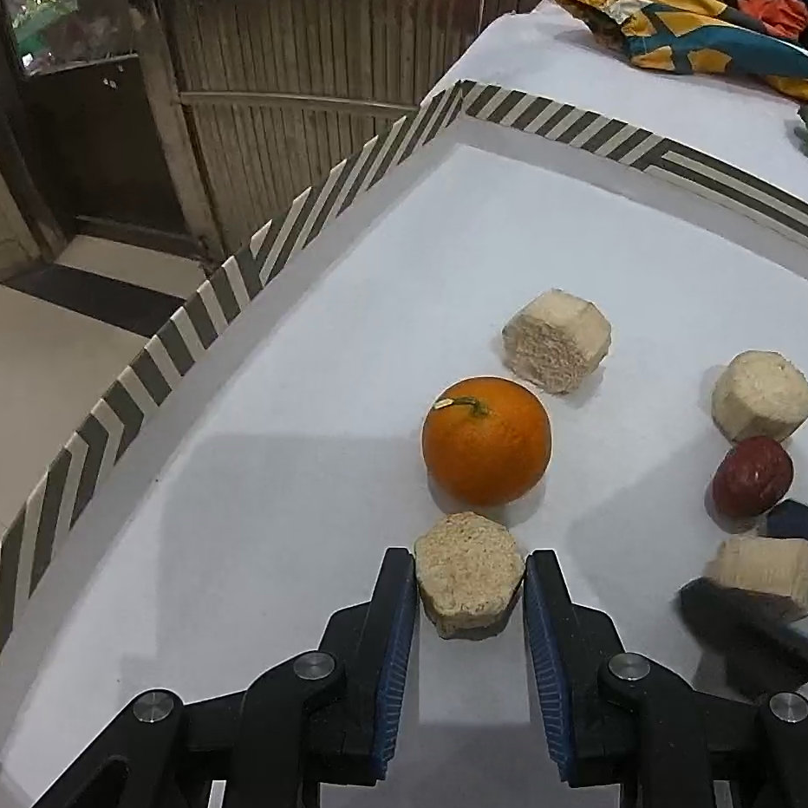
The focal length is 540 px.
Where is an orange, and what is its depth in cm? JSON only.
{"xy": [485, 436], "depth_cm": 12.0}
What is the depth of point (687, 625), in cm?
12.6
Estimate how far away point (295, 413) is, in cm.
15.2
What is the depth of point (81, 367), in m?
1.102
